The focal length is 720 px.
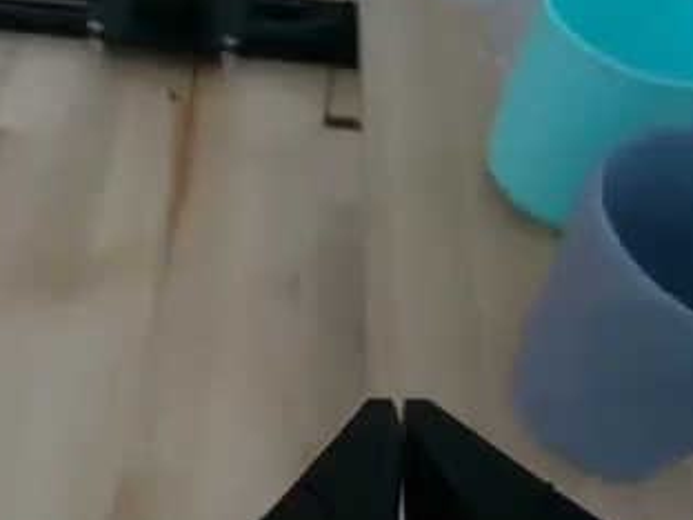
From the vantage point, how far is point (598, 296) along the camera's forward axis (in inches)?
8.09

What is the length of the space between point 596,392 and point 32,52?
1.772 ft

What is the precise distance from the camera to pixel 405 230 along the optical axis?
12.85 inches

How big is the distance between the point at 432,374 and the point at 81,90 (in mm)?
420

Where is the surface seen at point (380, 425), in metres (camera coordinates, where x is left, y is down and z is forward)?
(-0.004, 0.022, 0.093)

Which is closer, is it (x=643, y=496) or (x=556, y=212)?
(x=643, y=496)

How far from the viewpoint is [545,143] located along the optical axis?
0.300 metres

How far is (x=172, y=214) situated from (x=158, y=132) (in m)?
0.086

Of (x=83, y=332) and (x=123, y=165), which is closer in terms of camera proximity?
(x=83, y=332)

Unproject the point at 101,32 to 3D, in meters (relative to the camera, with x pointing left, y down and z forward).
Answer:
(0.199, -0.183, 0.594)

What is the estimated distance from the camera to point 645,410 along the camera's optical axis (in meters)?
0.215

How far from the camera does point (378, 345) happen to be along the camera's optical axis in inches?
11.16

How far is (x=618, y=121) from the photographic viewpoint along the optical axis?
0.271 metres

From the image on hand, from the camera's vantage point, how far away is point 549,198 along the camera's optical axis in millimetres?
312

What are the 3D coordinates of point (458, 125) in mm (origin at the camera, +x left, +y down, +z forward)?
(-58, -69, 381)

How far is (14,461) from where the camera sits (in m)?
0.373

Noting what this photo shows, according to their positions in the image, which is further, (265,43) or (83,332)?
(265,43)

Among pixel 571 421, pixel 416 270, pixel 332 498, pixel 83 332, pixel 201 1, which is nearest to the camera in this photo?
pixel 332 498

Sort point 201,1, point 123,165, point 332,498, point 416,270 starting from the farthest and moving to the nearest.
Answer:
point 201,1, point 123,165, point 416,270, point 332,498

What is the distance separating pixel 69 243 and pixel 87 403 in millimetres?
121

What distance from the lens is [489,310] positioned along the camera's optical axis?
0.305 metres

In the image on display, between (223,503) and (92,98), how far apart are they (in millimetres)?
345

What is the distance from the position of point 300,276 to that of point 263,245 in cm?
3.6
